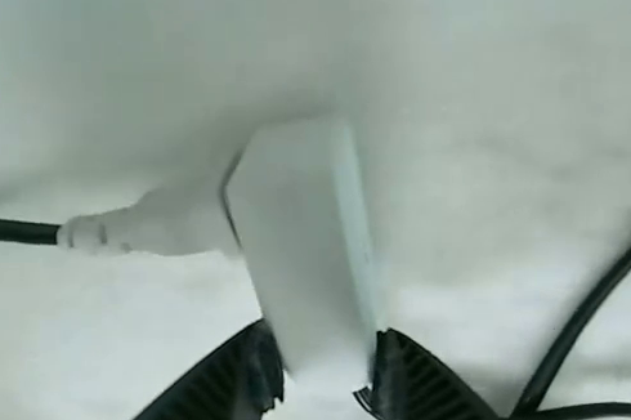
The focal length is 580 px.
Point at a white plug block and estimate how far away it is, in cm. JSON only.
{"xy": [295, 202], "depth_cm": 10.4}
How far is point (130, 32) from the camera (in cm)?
10.7
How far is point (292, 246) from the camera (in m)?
0.109
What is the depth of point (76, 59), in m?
0.109
